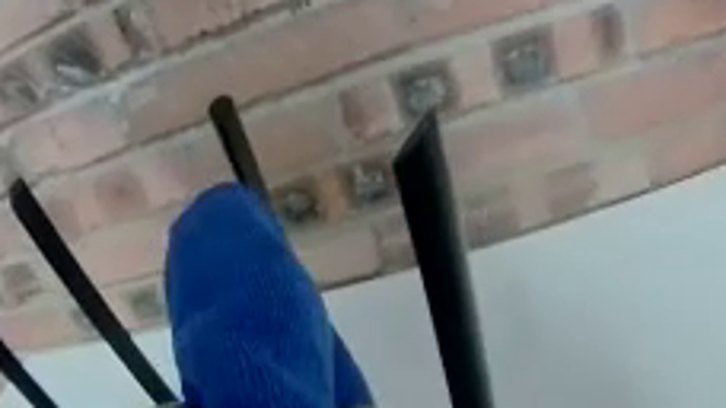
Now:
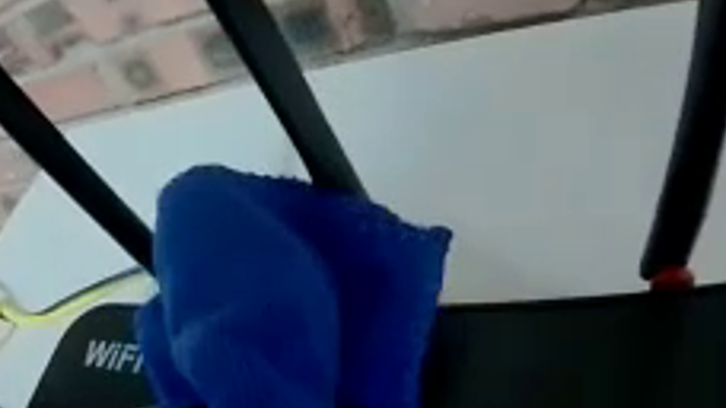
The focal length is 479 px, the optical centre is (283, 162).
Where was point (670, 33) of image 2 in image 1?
hidden
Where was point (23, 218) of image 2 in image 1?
out of view
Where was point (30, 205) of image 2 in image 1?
out of view
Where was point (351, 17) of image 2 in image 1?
hidden
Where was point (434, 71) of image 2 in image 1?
hidden
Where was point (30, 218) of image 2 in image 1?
out of view
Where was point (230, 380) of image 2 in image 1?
on the gripper
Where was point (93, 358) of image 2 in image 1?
out of view
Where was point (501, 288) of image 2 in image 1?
out of view
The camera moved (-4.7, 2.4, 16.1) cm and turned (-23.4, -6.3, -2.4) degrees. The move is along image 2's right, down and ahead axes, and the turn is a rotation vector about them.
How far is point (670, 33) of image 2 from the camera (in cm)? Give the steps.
In image 1: hidden, so can't triangulate
Estimated depth ≈ 22.8 cm
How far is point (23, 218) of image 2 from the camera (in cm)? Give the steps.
In image 1: out of view, so can't triangulate
Estimated depth ≈ 36.1 cm
